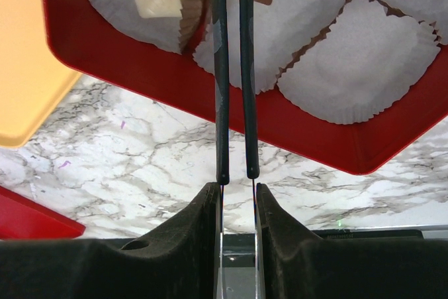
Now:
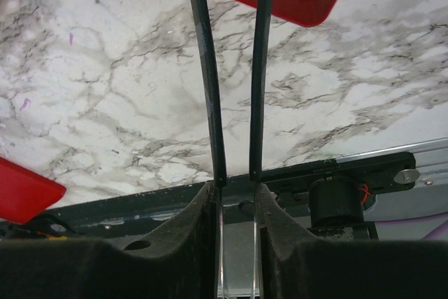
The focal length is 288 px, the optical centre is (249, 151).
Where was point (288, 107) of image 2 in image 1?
[314, 190]
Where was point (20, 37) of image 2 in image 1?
[75, 119]
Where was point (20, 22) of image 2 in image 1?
[78, 109]
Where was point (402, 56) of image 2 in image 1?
[424, 165]
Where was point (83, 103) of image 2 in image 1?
[121, 169]
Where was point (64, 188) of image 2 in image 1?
[83, 227]
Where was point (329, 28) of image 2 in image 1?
hidden
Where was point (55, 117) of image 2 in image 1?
[90, 176]
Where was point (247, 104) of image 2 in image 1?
[276, 185]
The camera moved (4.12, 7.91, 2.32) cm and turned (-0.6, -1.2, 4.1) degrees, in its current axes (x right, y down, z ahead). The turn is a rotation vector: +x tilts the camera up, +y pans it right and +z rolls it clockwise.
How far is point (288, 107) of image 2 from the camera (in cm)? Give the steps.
Same point in image 1: (314, 190)
Lens distortion: small
Without the rotation = (314, 190) rotated by (0.6, 1.2, -4.1) degrees = (323, 182)
Disparity in y = 182 − 107 = 75 px
Pixels from centre = 182 − 151 = 31 px
Depth = (focal length × move down − pixels from centre × move ahead) / disparity = (288 × 7.91 − 31 × 2.32) / 75 = (2278.08 − 71.92) / 75 = 2206.16 / 75 = 29.4 cm
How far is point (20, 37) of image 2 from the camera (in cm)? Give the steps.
Same point in image 1: (75, 119)
Lens distortion: small
Without the rotation = (75, 119) rotated by (0.6, 1.2, -4.1) degrees = (81, 129)
Disparity in y = 129 − 37 = 92 px
Pixels from centre = 129 − 151 = -22 px
Depth = (focal length × move down − pixels from centre × move ahead) / disparity = (288 × 7.91 − (-22) × 2.32) / 92 = (2278.08 − (-51.04)) / 92 = 2329.12 / 92 = 25.3 cm
